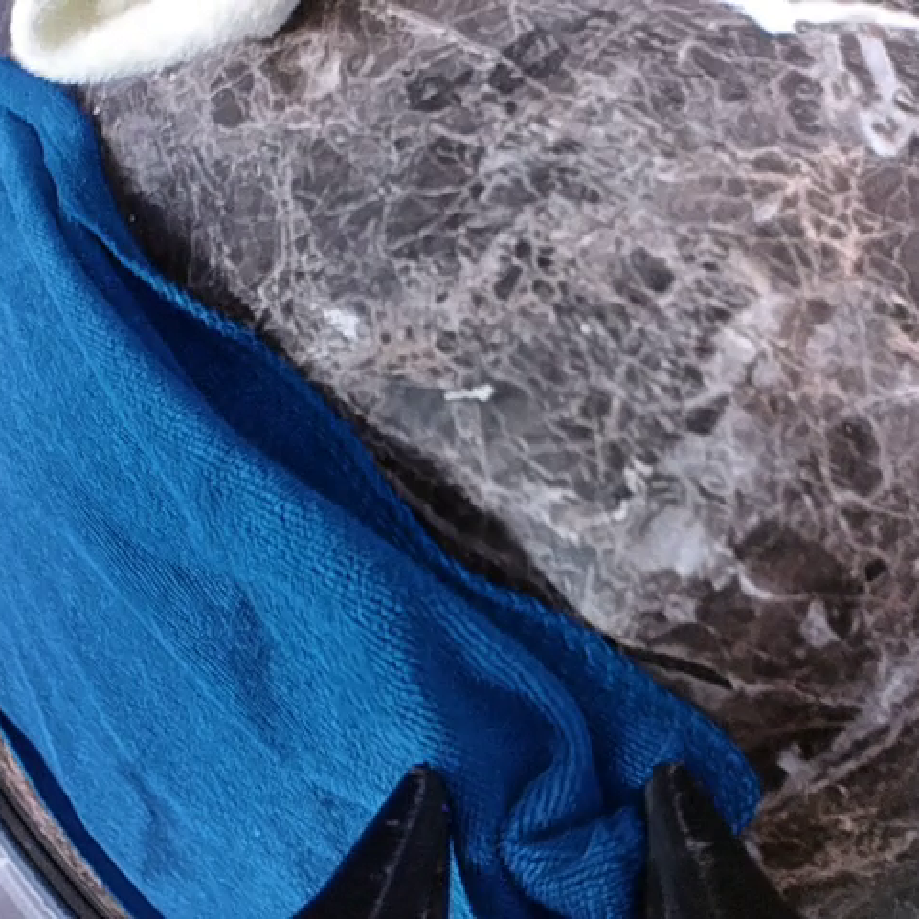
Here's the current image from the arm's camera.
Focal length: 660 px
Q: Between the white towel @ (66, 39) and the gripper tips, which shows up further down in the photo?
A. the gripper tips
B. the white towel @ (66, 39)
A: A
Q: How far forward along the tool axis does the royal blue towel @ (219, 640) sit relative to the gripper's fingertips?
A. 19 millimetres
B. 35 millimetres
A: B
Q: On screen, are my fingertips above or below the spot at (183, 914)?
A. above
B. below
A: A
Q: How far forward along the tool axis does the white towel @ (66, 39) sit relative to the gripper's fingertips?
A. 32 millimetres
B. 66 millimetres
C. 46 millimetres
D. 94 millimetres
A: C
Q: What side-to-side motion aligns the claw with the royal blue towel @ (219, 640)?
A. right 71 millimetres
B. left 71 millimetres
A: B
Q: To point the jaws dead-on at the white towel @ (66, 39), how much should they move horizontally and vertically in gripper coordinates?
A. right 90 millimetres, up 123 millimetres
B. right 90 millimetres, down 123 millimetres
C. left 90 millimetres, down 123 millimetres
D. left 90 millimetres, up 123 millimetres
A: D
